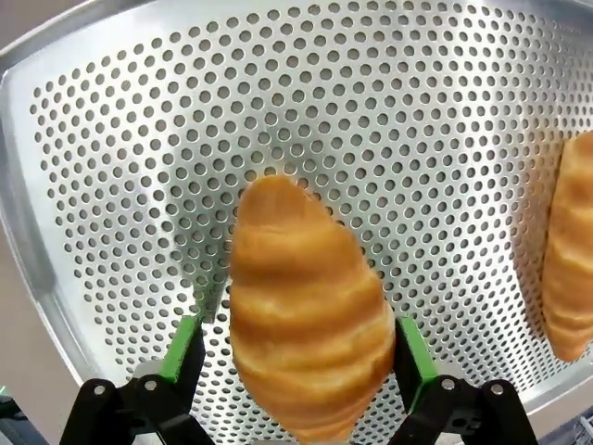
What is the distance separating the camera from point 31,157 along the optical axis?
0.397 ft

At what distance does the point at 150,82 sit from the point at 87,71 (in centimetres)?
3.2

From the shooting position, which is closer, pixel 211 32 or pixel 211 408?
pixel 211 32

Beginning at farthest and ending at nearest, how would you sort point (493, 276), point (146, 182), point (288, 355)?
1. point (493, 276)
2. point (146, 182)
3. point (288, 355)

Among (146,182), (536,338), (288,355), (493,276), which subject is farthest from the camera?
(536,338)

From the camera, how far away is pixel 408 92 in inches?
4.95

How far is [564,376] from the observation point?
0.20 meters

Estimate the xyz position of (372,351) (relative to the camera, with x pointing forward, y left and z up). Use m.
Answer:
(0.116, -0.027, -0.045)

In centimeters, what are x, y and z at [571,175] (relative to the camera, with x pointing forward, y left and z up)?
(12.4, -13.5, 2.7)

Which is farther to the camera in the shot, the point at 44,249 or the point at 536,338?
the point at 536,338

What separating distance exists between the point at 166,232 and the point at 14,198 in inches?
3.43

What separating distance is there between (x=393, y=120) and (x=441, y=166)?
30 mm

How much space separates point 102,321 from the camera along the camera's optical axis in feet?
0.50

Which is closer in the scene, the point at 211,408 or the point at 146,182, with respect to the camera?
the point at 146,182

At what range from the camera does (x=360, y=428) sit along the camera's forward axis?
0.627 ft

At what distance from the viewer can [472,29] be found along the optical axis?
11.7 cm

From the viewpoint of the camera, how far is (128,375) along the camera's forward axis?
164mm

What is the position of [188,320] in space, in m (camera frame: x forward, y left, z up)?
(0.125, 0.043, -0.036)

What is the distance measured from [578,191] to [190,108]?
18.1cm

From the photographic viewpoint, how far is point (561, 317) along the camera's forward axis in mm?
142

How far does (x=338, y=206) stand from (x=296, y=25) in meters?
0.08

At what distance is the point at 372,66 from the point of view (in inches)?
4.78

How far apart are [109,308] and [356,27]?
0.17m
